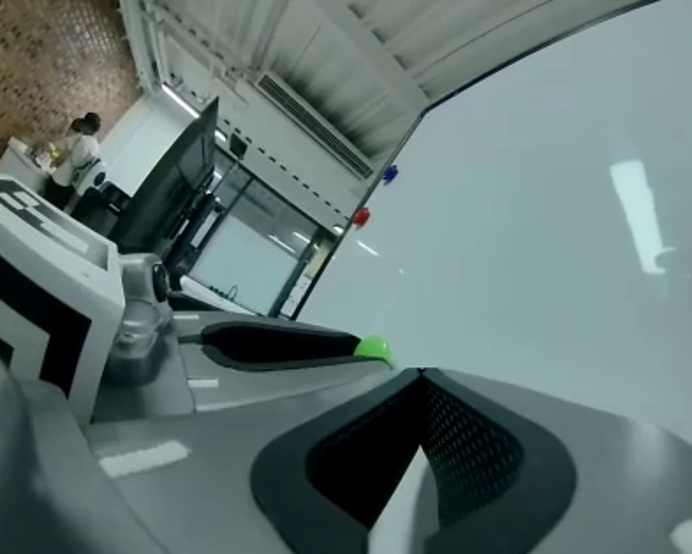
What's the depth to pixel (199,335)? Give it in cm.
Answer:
about 13.9 cm
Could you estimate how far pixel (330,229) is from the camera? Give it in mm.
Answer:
about 4306 mm
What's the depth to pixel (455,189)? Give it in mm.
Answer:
about 211 mm
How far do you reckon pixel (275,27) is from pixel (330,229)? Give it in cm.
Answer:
about 293.4 cm
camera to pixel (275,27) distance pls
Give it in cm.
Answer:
about 165.3 cm
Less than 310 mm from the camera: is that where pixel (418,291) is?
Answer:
yep
